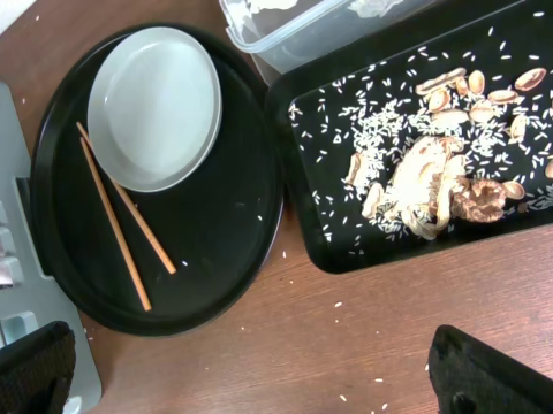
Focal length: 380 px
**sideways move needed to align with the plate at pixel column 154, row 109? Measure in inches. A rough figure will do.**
Looks like 5 in left.

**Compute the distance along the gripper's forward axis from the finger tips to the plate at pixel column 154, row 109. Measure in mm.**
Close to 380 mm.

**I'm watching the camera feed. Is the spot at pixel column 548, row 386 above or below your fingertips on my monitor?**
In the image, the spot at pixel column 548, row 386 is below the fingertips.

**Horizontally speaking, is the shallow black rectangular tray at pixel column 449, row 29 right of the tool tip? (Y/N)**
Y

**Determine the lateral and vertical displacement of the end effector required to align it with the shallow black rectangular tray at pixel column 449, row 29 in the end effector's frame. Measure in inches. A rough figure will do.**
Move 7 in right and 3 in up.

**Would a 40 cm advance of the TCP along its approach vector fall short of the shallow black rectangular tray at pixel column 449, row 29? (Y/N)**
N

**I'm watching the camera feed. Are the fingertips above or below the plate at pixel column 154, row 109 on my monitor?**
In the picture, the fingertips are below the plate at pixel column 154, row 109.

